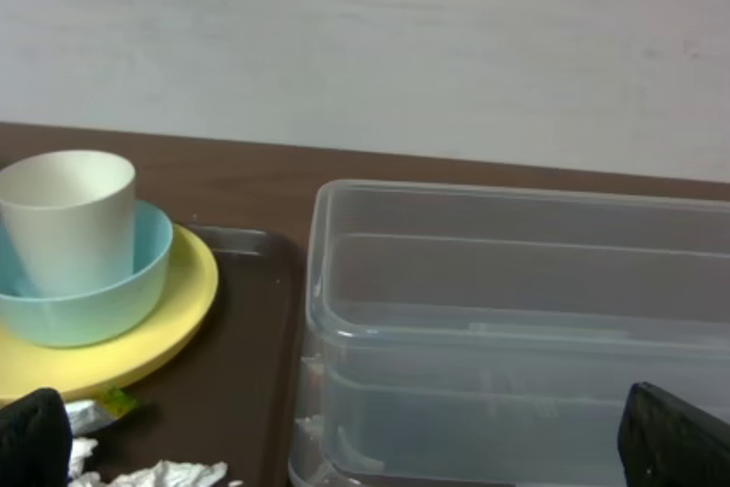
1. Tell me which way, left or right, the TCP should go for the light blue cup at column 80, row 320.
left
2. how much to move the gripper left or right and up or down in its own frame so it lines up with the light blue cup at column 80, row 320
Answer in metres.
left by 0.140 and down by 0.099
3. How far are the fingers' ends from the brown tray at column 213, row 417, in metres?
0.214
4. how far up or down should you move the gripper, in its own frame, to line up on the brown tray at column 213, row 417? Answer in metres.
down by 0.136
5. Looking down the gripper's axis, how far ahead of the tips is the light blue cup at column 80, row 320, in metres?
0.185
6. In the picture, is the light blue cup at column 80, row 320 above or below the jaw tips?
above
